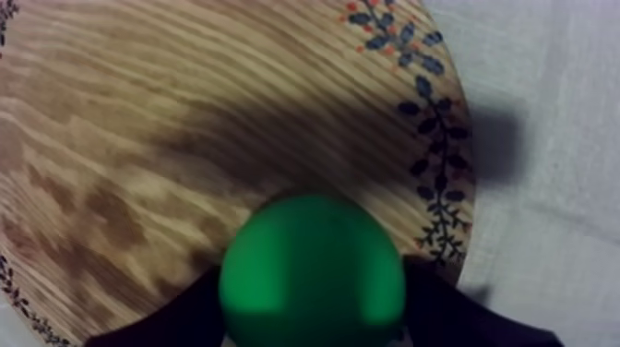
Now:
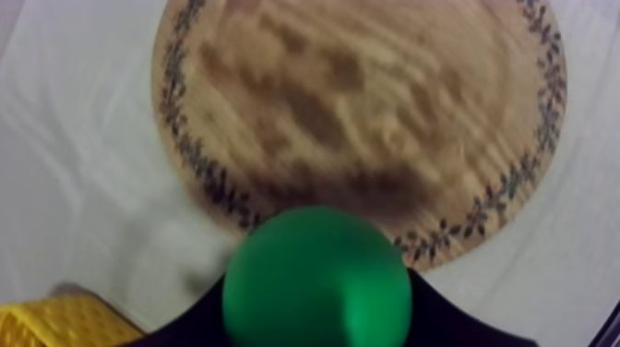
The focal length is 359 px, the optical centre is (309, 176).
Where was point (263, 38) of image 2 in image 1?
[39, 198]
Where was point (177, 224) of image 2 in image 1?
out of view
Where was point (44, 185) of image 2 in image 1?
out of view
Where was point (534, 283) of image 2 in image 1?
out of view
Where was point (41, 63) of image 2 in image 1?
out of view
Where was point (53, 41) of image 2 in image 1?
out of view
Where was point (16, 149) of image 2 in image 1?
out of view
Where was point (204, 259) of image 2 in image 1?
out of view
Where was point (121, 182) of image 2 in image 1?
out of view
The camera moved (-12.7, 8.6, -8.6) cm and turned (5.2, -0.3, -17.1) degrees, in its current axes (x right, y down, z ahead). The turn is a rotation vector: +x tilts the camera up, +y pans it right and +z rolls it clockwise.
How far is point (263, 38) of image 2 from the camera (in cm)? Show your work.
Match in image 1: (39, 198)
Lens distortion: too large to triangulate
Estimated depth ≈ 25.8 cm
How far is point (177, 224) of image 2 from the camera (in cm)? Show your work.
Match in image 1: out of view, so can't triangulate
Estimated depth ≈ 29.5 cm
